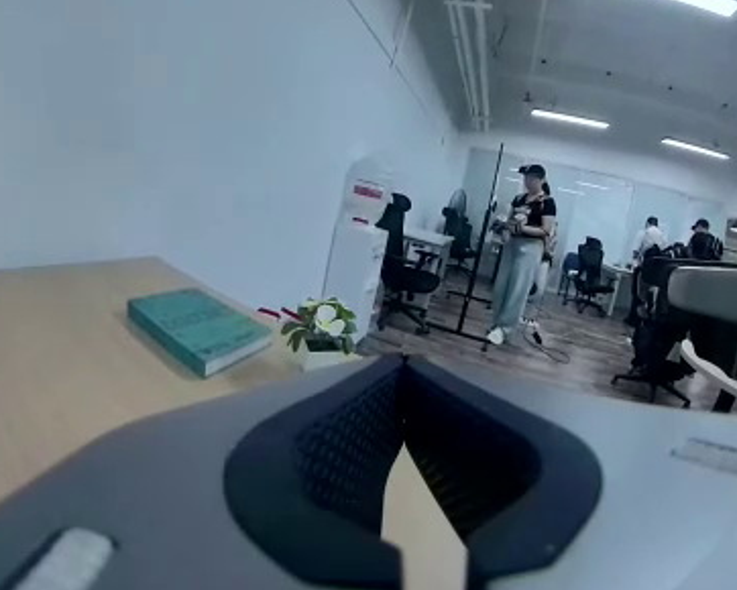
Q: Hey, which is nearer the camera, the spot at pixel column 514, row 279 or the spot at pixel column 330, row 57?
A: the spot at pixel column 330, row 57
Q: Hey, which is nearer the camera, the spot at pixel column 188, row 25 or the spot at pixel column 579, row 298?
A: the spot at pixel column 188, row 25
Q: Hey, which is nearer the camera, the spot at pixel column 275, row 74 or the spot at pixel column 591, row 102?
A: the spot at pixel column 275, row 74
Q: The spot at pixel column 298, row 29 — depth?
A: 3.2 ft
